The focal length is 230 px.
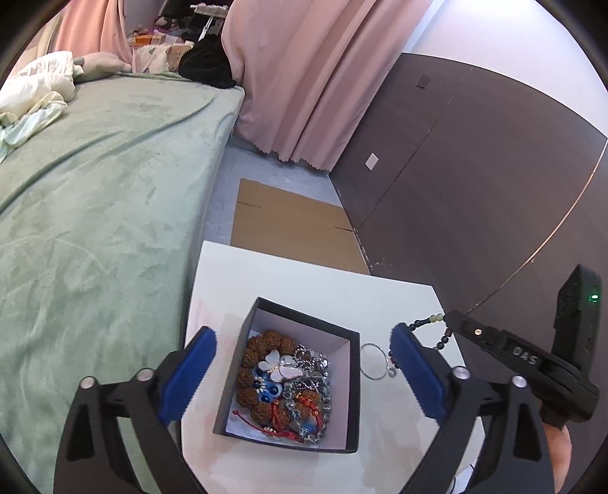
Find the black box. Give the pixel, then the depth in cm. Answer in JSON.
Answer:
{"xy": [304, 316], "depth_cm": 20.9}

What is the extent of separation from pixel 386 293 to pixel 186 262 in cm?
31.1

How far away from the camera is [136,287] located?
0.662ft

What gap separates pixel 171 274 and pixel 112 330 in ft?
0.320

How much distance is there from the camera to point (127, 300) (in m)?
0.188

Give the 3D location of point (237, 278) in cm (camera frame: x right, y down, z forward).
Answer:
(-7.9, 2.2, 27.2)

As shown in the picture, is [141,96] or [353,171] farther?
[353,171]

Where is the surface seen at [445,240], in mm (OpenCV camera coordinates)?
(551, -76, 785)

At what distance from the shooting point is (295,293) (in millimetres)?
296

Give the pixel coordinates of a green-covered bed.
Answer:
(95, 189)

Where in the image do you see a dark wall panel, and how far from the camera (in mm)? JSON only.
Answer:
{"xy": [474, 182], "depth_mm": 671}

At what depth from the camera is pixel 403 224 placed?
101.4cm

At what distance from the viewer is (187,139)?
453 mm

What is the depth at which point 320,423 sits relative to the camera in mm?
169

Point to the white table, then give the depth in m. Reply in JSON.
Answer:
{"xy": [304, 281], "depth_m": 0.316}

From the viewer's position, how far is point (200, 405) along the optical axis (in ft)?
0.525

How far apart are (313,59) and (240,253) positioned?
4.724ft

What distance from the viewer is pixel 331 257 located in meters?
1.126

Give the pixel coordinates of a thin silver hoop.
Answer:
(374, 360)

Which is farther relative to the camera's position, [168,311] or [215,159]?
[215,159]

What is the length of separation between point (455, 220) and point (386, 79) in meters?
1.220

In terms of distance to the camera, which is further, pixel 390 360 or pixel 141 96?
pixel 141 96
